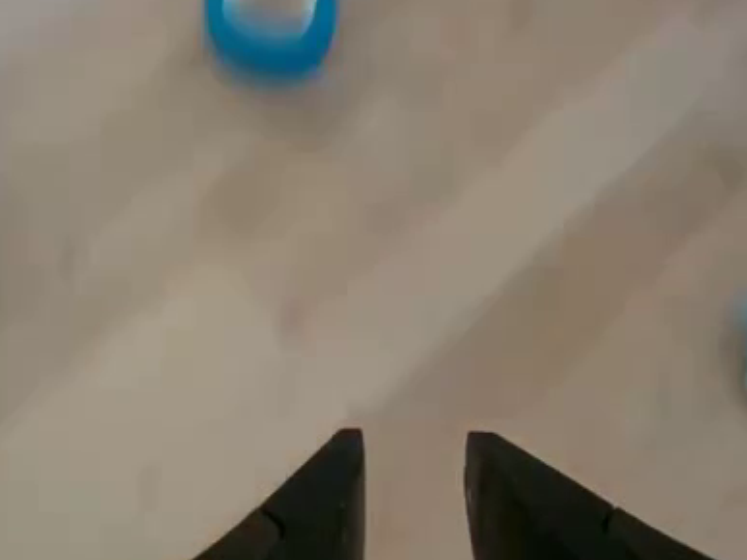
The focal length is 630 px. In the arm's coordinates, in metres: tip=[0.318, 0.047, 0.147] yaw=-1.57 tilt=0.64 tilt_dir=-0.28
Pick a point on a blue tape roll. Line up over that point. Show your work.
Blue tape roll: pixel (276, 55)
Spot straight below the gripper: (301, 484)
Gap right in the image ≈ -0.018 m
Gap up in the image ≈ 0.190 m
Image right, in the arm's axes = (cos(yaw), sin(yaw)) = (cos(-1.57), sin(-1.57)) = (0.001, -1.000)
Image up, in the arm's axes = (-sin(yaw), cos(yaw)) = (1.000, 0.001)
Move = gap right * image right + gap up * image up = -0.018 * (0.001, -1.000) + 0.190 * (1.000, 0.001) = (0.190, 0.018) m
Target = tip + move = (0.318, 0.047) + (0.190, 0.018) = (0.508, 0.065) m
Distance to move = sqrt(0.190^2 + 0.018^2) = 0.191 m
Lined up before the move (within 0.02 m)? 0.191 >= 0.02, so no
